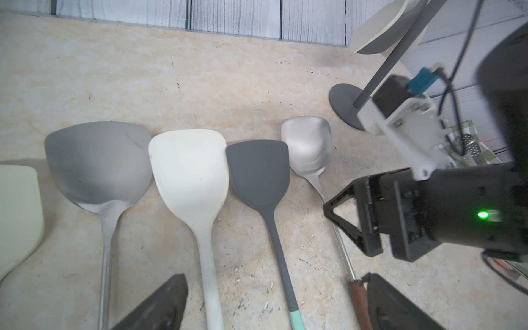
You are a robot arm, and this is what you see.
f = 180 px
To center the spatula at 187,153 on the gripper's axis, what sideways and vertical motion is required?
4 inches left and 0 inches up
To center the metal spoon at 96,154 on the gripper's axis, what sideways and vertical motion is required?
8 inches left and 1 inch up
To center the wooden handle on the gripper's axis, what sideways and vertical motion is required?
4 inches right and 6 inches down
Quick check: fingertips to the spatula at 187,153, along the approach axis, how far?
About 6 inches
